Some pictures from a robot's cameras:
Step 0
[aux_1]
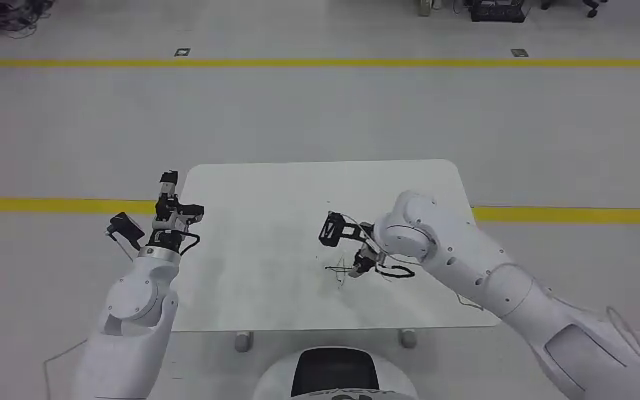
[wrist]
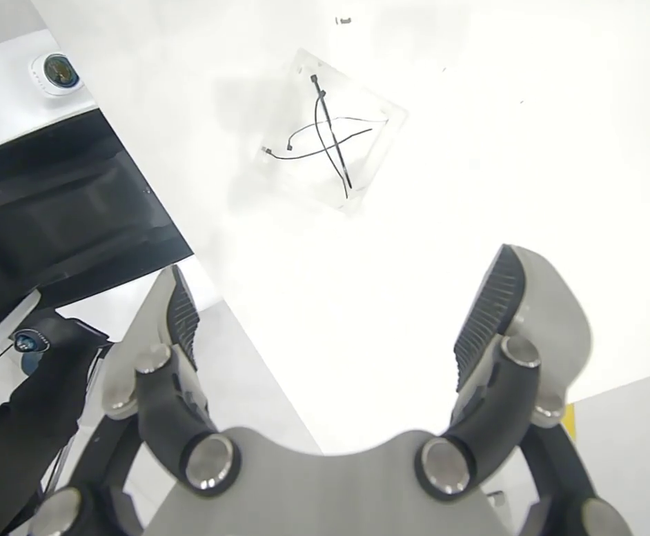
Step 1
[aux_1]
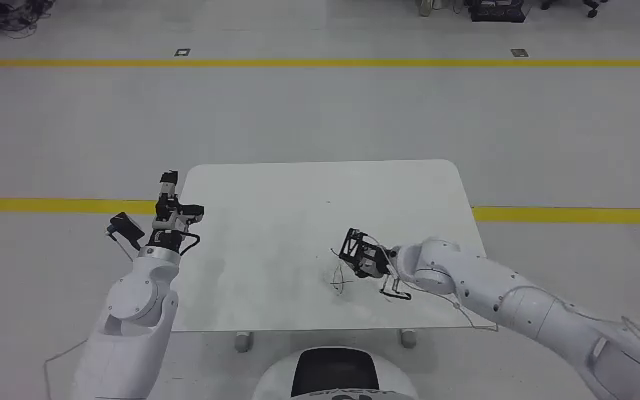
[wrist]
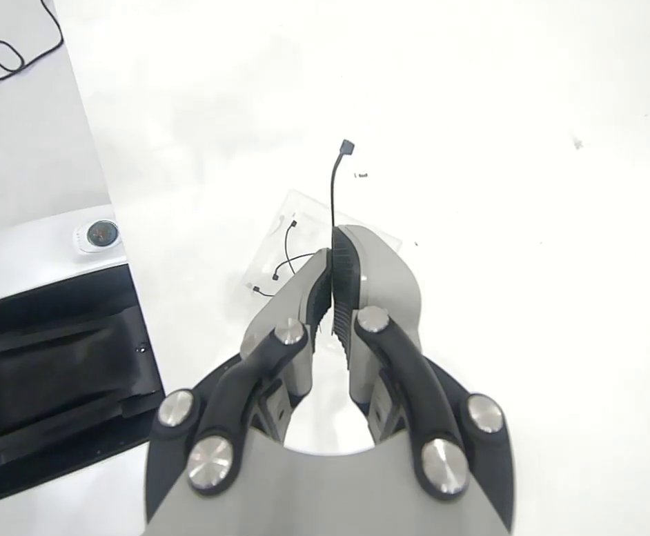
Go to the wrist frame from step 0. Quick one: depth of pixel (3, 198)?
54.1 centimetres
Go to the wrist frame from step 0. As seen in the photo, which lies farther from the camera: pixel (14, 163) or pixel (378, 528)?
Pixel (14, 163)
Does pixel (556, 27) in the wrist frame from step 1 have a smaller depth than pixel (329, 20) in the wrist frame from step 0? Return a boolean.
False
